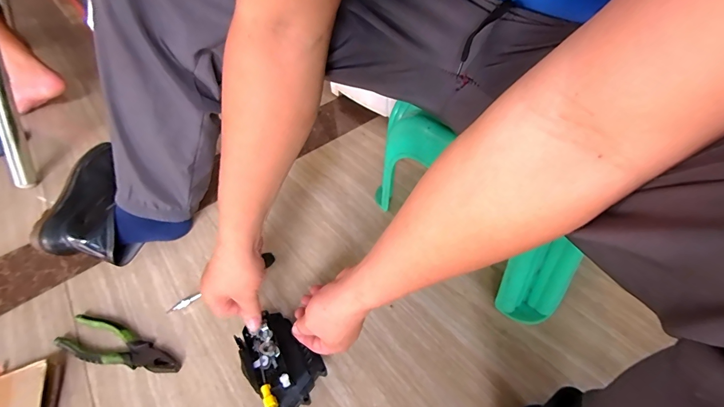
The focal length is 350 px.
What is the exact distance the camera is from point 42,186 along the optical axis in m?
0.790

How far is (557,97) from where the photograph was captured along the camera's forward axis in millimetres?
179

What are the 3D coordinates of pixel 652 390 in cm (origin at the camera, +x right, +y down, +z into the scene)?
(14.3, 9.2, 17.1)

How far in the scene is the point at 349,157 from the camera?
784 millimetres

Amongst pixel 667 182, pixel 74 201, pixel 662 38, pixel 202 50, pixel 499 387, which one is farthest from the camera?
pixel 74 201

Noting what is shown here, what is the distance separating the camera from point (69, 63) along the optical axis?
135.6 cm

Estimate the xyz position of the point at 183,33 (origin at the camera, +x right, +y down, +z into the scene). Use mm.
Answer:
(-193, -183, 375)

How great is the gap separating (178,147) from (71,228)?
0.279 m

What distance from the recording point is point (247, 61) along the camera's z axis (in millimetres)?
308

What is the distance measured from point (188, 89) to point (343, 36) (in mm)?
218

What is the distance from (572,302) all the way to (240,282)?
47.3 cm

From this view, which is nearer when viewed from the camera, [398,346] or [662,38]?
[662,38]

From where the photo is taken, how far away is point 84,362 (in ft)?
1.604

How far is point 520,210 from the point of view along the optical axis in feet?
0.664

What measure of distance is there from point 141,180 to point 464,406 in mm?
545

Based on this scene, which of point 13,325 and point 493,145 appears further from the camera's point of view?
point 13,325

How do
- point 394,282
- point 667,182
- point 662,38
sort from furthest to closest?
point 394,282 > point 667,182 > point 662,38

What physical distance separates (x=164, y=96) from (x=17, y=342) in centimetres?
44.6

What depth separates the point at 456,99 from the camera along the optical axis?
34.5 centimetres

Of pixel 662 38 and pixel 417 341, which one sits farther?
pixel 417 341

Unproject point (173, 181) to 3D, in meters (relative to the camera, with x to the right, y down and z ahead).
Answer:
(-0.292, -0.035, 0.539)

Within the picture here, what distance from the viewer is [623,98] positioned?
0.151m

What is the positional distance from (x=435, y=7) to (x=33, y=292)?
0.751 meters
